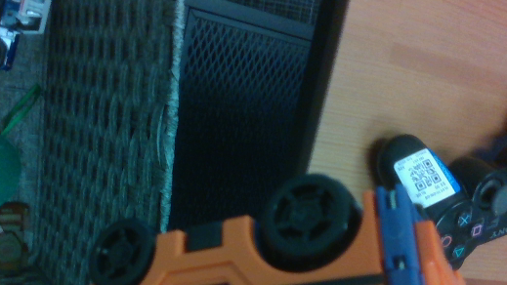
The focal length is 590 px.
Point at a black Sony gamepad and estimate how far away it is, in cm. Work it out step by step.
Position in the image: (462, 195)
Edge pixels: (409, 134), (495, 238)
Size in pixels = sqrt((495 - 409)^2 + (238 - 134)^2) = 135 px
Actual size ≈ 9.0 cm
Depth = focal length * actual size / size in pixels = 590 * 9.0 / 135 = 39.3 cm
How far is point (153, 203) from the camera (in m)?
0.498
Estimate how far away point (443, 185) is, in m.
0.373
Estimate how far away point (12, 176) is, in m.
0.754
